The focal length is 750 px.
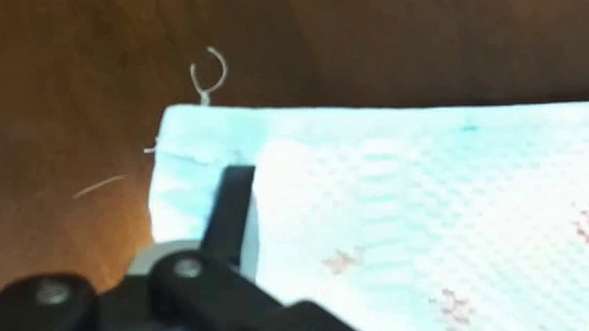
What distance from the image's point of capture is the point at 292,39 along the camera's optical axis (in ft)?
0.664

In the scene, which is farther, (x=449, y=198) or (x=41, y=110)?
(x=449, y=198)

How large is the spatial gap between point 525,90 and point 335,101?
0.065 metres

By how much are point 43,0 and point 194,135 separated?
49mm

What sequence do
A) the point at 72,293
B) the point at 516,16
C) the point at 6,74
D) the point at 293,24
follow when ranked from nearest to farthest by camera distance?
the point at 72,293, the point at 6,74, the point at 293,24, the point at 516,16

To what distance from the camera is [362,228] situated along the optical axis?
0.659 ft

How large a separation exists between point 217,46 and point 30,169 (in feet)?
0.181

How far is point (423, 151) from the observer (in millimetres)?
205

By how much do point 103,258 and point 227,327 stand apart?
0.345ft

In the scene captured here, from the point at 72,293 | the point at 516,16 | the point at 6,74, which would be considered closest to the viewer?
the point at 72,293

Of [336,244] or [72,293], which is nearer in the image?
[72,293]

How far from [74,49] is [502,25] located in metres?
0.124

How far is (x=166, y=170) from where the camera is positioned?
0.631 ft

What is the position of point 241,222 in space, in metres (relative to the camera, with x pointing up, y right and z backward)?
(-0.010, -0.009, -0.133)

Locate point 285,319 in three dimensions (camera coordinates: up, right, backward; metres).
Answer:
(-0.019, -0.001, -0.097)

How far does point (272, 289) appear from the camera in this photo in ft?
0.642

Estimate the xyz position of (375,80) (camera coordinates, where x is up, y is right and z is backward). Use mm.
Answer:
(24, 23, -213)

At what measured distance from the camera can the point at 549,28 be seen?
230 millimetres

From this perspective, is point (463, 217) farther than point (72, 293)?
Yes

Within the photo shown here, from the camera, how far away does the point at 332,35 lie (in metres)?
0.206

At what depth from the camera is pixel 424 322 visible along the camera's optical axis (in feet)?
0.684

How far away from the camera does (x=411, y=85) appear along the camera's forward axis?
0.714ft

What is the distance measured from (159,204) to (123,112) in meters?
0.025
